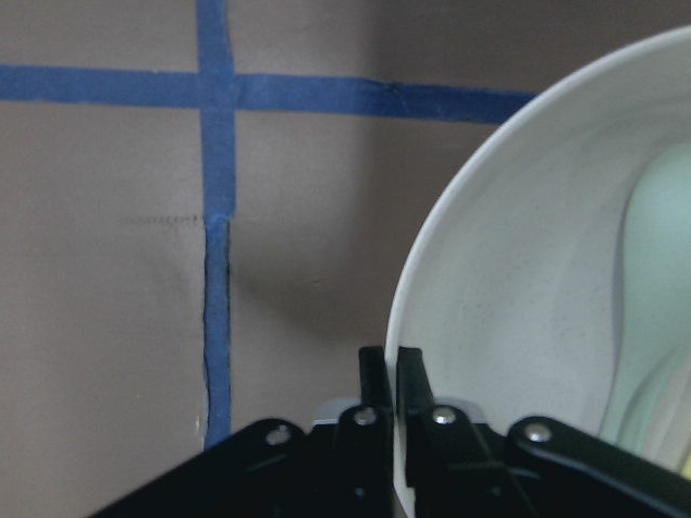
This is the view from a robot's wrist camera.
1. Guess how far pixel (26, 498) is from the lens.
Pixel (26, 498) sits about 19cm away.
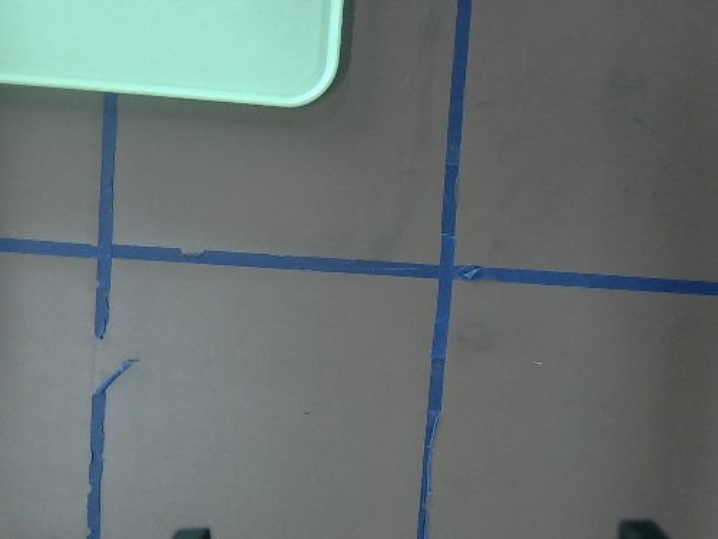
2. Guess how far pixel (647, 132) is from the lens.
Pixel (647, 132) sits about 47cm away.
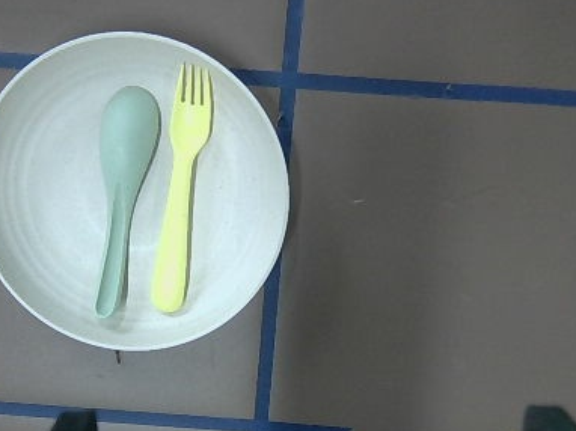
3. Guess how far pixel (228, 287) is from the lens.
Pixel (228, 287) sits about 45cm away.
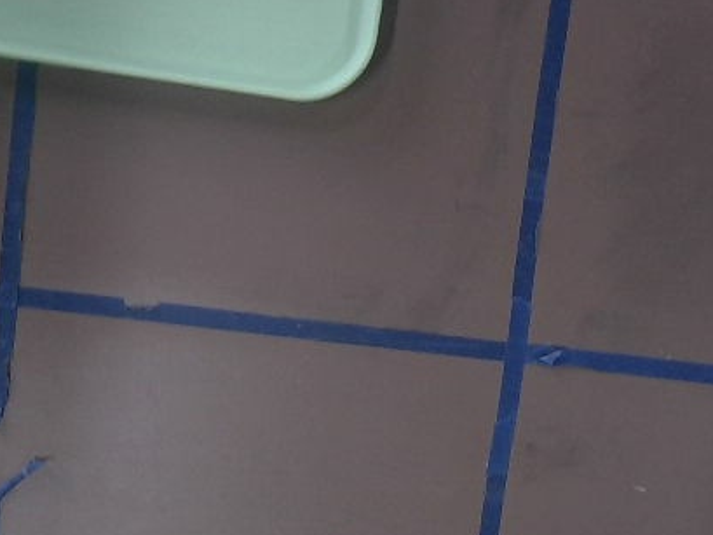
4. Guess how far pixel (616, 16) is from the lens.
Pixel (616, 16) sits about 39cm away.
